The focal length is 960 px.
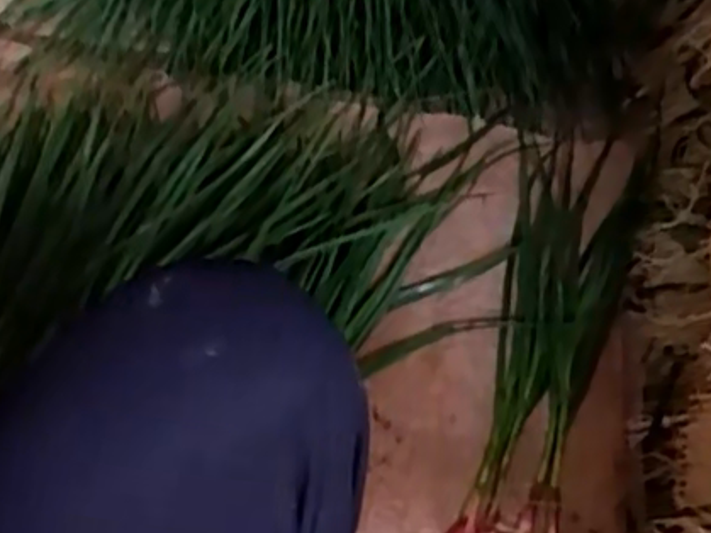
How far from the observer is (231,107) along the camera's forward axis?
107.6cm

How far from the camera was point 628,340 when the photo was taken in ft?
2.940

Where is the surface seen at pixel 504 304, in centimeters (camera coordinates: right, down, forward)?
(14.6, 3.7, 92.9)

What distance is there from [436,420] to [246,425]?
20.08 inches

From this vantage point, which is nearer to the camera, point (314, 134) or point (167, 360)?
point (167, 360)

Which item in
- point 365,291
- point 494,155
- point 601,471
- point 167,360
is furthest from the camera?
point 494,155

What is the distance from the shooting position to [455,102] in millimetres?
1067

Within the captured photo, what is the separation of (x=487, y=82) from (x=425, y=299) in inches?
12.25

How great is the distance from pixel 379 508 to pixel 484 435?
12.1 cm

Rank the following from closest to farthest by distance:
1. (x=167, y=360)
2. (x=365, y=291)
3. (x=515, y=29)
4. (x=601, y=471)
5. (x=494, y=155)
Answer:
1. (x=167, y=360)
2. (x=601, y=471)
3. (x=365, y=291)
4. (x=494, y=155)
5. (x=515, y=29)

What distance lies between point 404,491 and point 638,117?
0.518 m

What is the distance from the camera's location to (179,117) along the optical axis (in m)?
1.054

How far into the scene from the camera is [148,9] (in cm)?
110.5

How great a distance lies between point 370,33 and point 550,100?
0.224m

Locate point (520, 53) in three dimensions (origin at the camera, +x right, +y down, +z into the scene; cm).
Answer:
(19.1, -24.7, 110.9)

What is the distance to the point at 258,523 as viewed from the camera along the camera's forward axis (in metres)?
0.369

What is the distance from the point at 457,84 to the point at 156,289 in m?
0.732

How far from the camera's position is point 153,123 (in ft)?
3.442

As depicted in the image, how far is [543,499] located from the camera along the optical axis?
814mm

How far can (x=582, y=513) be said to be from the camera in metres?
0.805

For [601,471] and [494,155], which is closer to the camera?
[601,471]

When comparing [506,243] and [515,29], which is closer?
[506,243]

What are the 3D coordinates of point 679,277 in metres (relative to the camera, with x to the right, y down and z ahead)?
(0.286, 0.010, 0.829)
